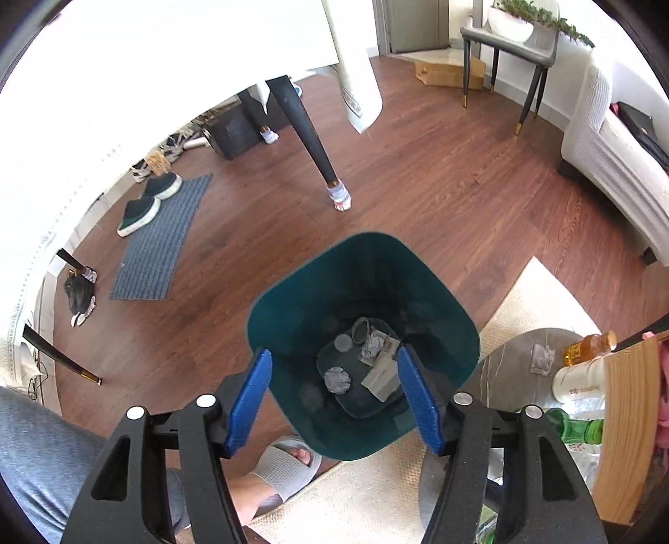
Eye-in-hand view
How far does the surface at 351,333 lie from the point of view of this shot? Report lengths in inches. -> about 21.4 in
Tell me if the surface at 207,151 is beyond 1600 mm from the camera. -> no
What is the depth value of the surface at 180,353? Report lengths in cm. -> about 59.6 cm
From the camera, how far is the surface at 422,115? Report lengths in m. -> about 0.907 m
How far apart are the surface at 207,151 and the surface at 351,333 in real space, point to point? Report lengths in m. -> about 1.121 m
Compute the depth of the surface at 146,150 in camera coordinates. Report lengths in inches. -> about 9.6 in
